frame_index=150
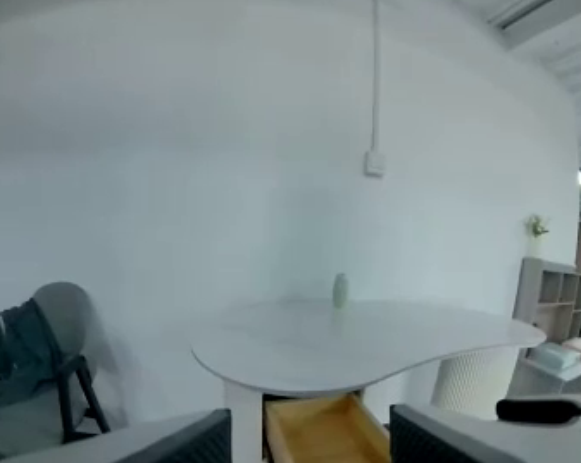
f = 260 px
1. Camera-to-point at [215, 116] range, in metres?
0.938 meters
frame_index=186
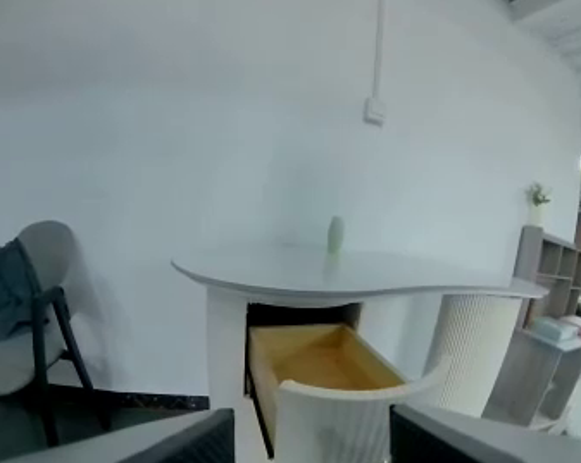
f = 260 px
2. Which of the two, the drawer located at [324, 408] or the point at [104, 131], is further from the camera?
The point at [104, 131]
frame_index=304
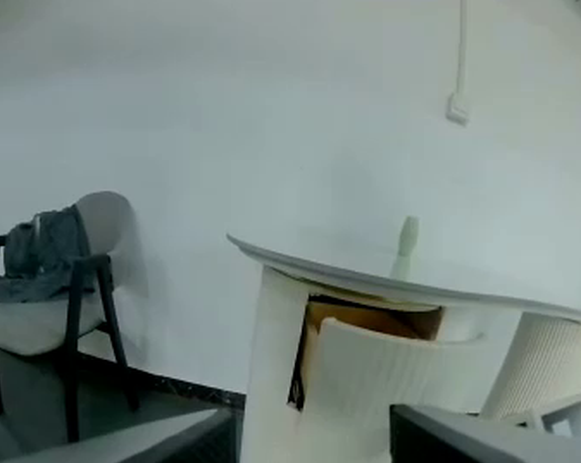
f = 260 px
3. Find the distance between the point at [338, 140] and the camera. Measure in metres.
0.854 meters
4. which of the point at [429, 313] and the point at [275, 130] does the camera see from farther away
The point at [275, 130]
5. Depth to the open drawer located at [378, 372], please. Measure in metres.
0.233 meters
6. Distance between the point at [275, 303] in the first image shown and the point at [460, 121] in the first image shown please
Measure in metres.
1.257 meters
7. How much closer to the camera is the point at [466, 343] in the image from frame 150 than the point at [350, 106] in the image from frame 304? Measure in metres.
0.277 meters
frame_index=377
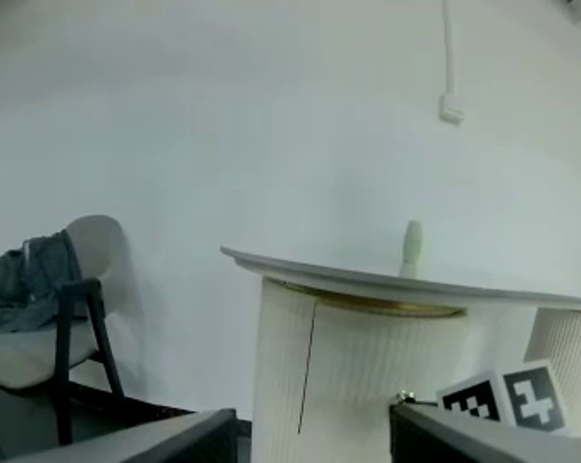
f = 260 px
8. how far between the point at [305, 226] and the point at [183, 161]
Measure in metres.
0.461 meters
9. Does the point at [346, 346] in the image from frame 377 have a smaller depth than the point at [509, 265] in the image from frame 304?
Yep
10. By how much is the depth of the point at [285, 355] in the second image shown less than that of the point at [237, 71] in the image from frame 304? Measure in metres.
0.340 meters
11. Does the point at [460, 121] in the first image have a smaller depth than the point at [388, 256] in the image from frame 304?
Nope
